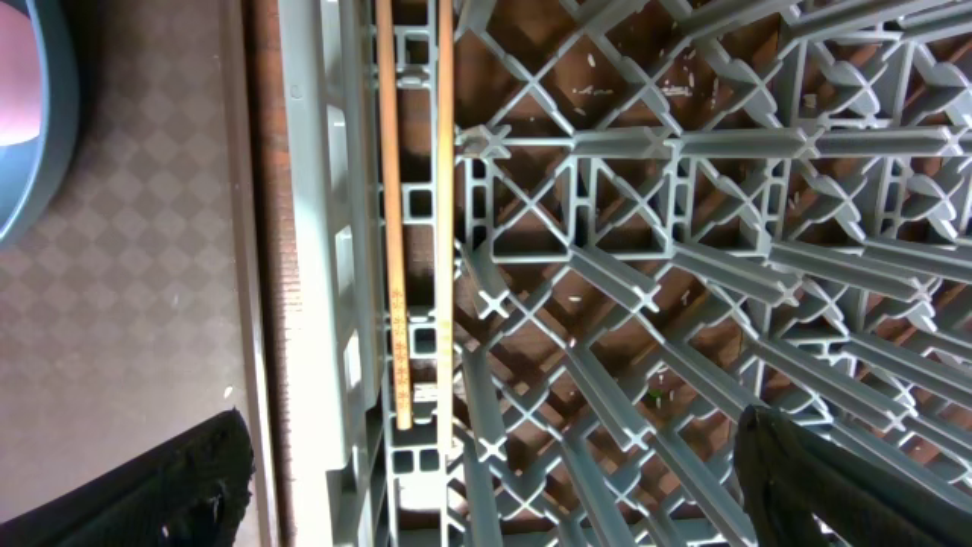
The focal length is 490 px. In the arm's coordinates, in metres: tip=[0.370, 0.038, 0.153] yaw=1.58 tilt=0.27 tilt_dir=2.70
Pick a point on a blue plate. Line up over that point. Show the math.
Blue plate: pixel (35, 161)
Going straight down, the gripper lands at: (448, 294)
Gap right in the image ≈ -0.148 m
Gap up in the image ≈ 0.056 m
Image right, in the arm's axes = (cos(yaw), sin(yaw)) = (cos(1.58), sin(1.58)) = (-0.009, 1.000)
Image up, in the arm's axes = (-sin(yaw), cos(yaw)) = (-1.000, -0.009)
Move = gap right × image right + gap up × image up = -0.148 × (-0.009, 1.000) + 0.056 × (-1.000, -0.009) = (-0.055, -0.149) m
Goal = tip + move = (0.370, 0.038) + (-0.055, -0.149) = (0.315, -0.111) m
Length of the move = √((-0.055)² + (-0.149)²) = 0.159 m
Lined up already (within 0.02 m)? 0.159 ≥ 0.02, so no
